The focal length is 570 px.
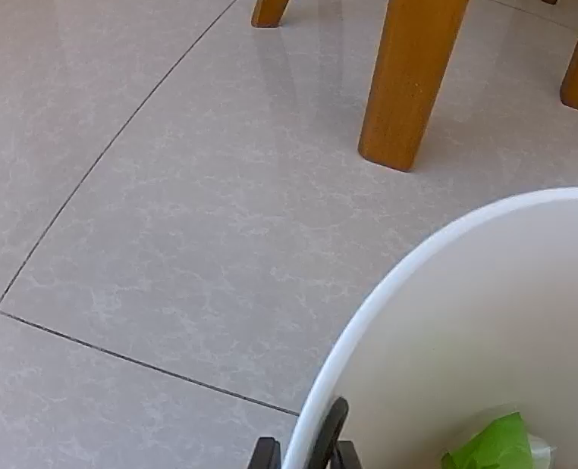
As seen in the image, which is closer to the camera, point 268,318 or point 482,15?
point 268,318

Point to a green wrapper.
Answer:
(491,454)

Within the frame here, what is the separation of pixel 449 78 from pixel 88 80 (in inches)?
16.93

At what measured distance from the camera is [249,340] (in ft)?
1.37

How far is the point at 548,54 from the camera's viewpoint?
0.74m

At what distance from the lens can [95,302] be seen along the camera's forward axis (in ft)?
1.41

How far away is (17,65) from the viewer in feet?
2.11

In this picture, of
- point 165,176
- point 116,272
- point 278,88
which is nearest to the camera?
point 116,272

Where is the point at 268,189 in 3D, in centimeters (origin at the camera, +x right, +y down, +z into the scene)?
(-1.9, -4.2, 51.7)

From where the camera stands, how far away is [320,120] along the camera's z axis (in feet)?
1.93

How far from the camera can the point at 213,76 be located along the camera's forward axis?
24.73 inches

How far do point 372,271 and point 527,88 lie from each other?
0.39m

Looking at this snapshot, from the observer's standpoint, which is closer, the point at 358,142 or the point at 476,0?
the point at 358,142

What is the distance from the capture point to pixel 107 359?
15.70 inches

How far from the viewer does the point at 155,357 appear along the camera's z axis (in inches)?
15.85

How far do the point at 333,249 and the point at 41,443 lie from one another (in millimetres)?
280

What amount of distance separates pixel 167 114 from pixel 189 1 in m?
0.26

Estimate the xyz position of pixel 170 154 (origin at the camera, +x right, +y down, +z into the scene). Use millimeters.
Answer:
(-115, -80, 542)
